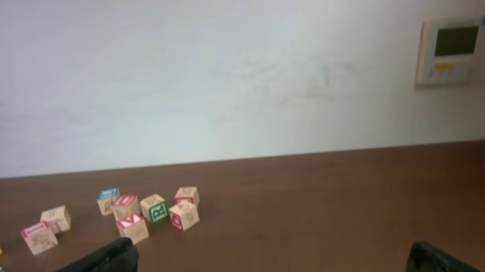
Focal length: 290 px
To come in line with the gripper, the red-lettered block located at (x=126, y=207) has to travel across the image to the right.
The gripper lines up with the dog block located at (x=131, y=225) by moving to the left.
